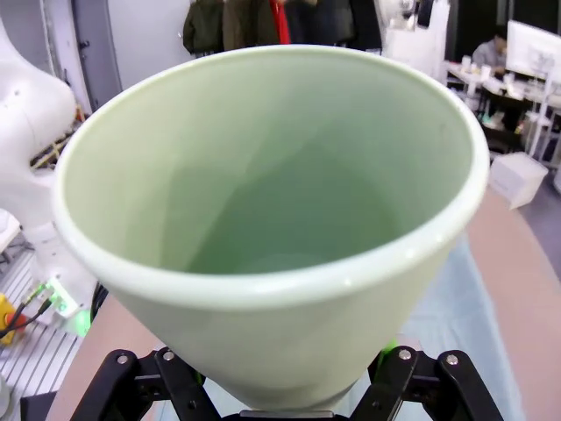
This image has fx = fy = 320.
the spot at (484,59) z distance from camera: 230.6 cm
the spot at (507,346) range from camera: 26.3 cm
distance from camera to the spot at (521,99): 174.7 cm
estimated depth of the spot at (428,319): 30.0 cm
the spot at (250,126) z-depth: 11.2 cm
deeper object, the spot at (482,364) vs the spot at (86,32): the spot at (86,32)
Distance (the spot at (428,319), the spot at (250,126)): 28.5 cm
